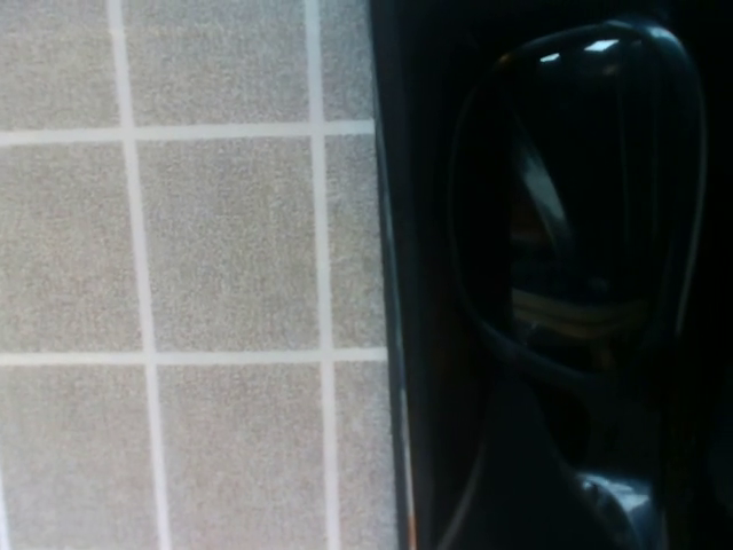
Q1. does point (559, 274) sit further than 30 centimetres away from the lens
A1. No

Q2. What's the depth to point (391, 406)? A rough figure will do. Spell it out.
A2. Fifteen centimetres

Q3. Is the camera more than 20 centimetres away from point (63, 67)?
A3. No

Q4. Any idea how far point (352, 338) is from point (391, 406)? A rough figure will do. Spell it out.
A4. Two centimetres

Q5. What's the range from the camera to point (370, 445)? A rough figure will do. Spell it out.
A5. Sixteen centimetres

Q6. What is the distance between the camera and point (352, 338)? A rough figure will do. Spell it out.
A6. Fifteen centimetres

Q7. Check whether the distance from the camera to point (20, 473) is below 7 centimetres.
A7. No

